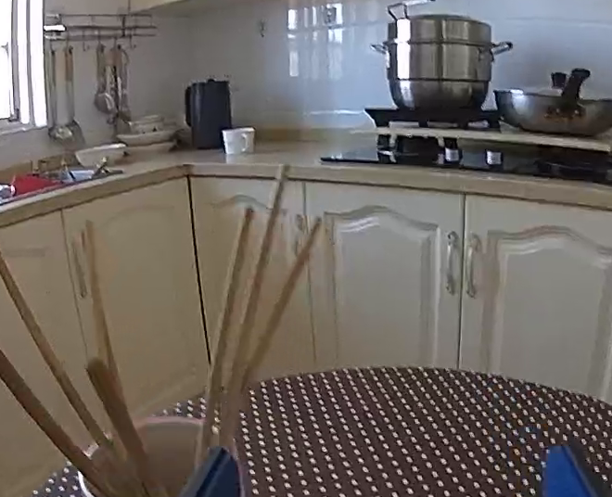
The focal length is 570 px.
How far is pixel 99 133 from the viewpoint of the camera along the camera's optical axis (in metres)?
1.996

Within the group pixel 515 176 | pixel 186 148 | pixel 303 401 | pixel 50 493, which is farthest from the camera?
pixel 186 148

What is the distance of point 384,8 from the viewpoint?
5.818ft

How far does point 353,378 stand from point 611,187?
792 mm

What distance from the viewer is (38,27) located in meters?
1.721

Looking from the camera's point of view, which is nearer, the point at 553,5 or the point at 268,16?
the point at 553,5

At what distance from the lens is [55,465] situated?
4.206 feet

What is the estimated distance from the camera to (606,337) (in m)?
1.053

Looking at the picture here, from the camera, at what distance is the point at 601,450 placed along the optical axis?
0.391 metres

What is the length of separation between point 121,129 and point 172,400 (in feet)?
3.337

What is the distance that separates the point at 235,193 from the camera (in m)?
1.534

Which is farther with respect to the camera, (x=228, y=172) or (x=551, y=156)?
(x=228, y=172)

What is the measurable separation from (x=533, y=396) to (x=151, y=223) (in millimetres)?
1232

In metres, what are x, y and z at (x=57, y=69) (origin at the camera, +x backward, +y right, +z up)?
(-1.810, -0.884, 0.638)

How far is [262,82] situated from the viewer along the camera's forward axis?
212.9 cm

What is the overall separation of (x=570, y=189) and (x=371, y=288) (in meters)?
0.535

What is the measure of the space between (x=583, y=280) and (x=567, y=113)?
1.228 ft

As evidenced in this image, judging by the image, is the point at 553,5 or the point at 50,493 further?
the point at 553,5

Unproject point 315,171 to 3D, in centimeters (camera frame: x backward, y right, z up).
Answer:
(-136.5, 2.1, 18.5)

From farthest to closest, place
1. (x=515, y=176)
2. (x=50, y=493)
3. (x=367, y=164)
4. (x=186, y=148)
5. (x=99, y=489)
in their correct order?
(x=186, y=148), (x=367, y=164), (x=515, y=176), (x=50, y=493), (x=99, y=489)

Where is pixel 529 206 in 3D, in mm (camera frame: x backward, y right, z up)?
(-1085, 445, 91)

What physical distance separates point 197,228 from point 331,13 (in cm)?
88.9

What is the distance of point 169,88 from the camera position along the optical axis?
2198 millimetres
